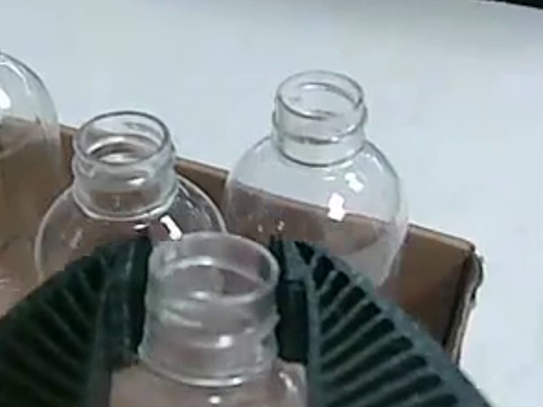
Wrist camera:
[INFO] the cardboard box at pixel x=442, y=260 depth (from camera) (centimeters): 23
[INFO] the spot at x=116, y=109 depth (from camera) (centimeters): 36
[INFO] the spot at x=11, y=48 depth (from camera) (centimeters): 40
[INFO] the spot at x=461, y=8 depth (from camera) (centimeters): 43
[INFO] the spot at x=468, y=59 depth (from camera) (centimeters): 40
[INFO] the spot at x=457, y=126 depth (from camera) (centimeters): 35
